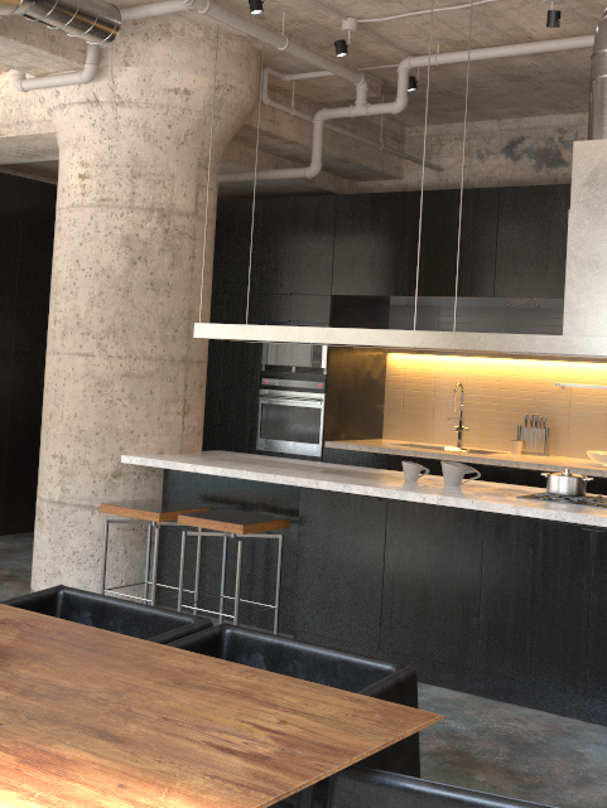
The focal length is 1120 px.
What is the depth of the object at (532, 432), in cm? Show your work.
Endpoints: (533, 413), (533, 454)
Physical size ≈ 33.0 cm
Size in pixels = 454 − 413 = 41 px
Distance = focal length × physical size ÷ size in pixels = 1120 × 33.0 ÷ 41 = 901.5 cm
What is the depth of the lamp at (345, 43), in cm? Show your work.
Endpoints: (352, 17), (338, 57)
Physical size ≈ 27.2 cm
Size in pixels = √((352 − 338)² + (57 − 17)²) = 42 px
Distance = focal length × physical size ÷ size in pixels = 1120 × 27.2 ÷ 42 = 725.3 cm
